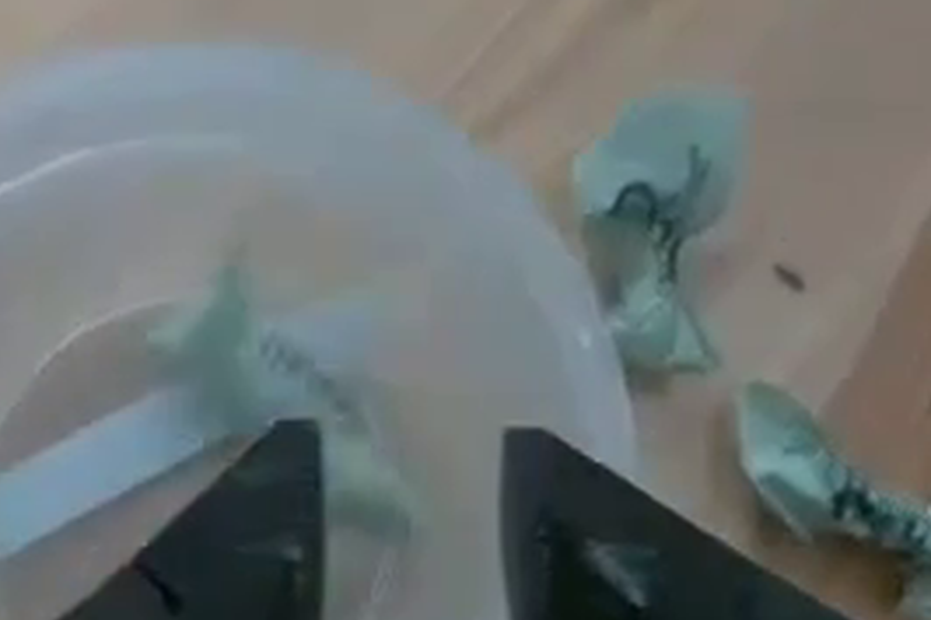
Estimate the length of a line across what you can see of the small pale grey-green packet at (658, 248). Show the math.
Actual size ≈ 5.0 cm
Edge pixels: (658, 96), (658, 369)
Size in the image = 369 - 96 = 273 px
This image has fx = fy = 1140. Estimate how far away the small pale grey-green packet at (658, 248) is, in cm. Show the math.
Depth = focal length * actual size / size in the image = 1140 * 5.0 / 273 = 20.9 cm
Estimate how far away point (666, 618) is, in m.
0.070
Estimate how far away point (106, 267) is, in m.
0.187
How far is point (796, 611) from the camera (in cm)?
7.1
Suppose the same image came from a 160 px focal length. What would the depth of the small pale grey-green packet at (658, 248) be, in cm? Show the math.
Depth = focal length * actual size / size in the image = 160 * 5.0 / 273 = 2.9 cm
